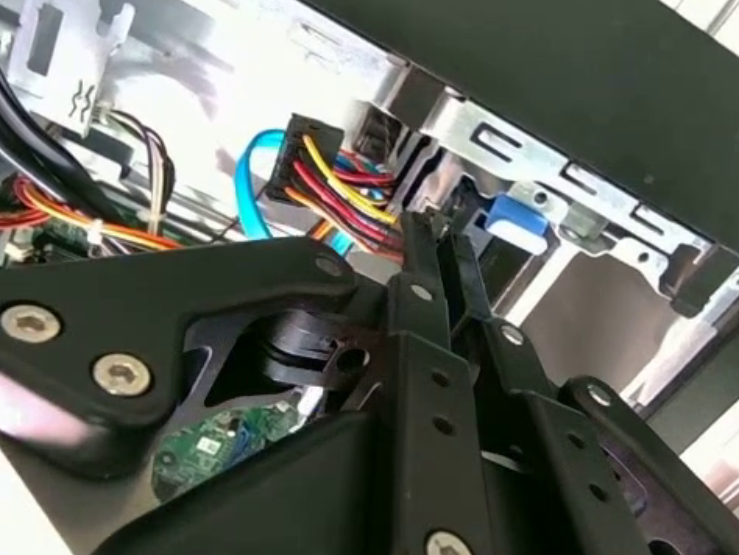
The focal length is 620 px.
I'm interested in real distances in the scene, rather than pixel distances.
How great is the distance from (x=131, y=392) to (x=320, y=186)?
11.9cm

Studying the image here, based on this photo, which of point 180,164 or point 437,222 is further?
point 180,164

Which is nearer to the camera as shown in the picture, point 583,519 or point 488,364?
point 583,519

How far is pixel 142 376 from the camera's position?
0.240 ft

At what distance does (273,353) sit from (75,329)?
4.2cm

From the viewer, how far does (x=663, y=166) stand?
14.1cm

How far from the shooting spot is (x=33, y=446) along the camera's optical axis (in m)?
0.07

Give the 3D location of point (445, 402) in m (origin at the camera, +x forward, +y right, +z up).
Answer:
(0.089, 0.011, -0.018)

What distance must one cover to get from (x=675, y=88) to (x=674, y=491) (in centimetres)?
8.6

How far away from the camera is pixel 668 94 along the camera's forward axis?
5.25 inches

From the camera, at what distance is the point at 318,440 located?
81 mm

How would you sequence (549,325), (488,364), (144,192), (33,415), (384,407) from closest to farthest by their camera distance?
1. (33,415)
2. (384,407)
3. (488,364)
4. (549,325)
5. (144,192)

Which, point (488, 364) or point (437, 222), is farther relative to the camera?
point (437, 222)

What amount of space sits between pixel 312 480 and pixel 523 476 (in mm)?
34

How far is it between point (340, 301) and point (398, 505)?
5.1cm

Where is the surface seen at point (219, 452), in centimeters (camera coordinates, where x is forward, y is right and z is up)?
(39.9, -9.8, -11.4)

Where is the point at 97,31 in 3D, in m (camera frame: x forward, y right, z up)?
(0.236, -0.103, 0.093)

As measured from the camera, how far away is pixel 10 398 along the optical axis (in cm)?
6.7

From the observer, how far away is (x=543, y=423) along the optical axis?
95 millimetres

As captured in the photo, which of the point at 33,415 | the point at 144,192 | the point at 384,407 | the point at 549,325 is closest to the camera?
the point at 33,415

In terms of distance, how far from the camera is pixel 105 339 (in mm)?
76

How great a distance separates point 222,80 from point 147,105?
0.133ft

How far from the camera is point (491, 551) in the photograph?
6.8 cm
